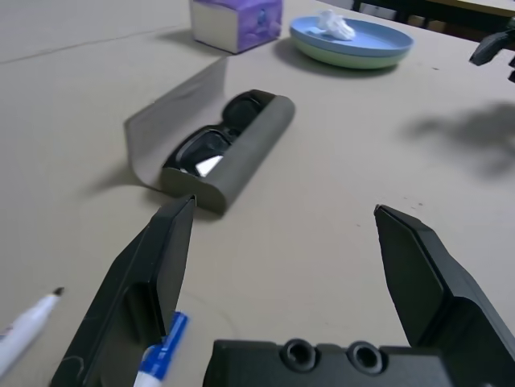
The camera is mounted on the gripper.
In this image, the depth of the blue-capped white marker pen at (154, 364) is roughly 0.175 m.
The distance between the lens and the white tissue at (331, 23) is 0.546 m.
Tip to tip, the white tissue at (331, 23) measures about 0.071 m.
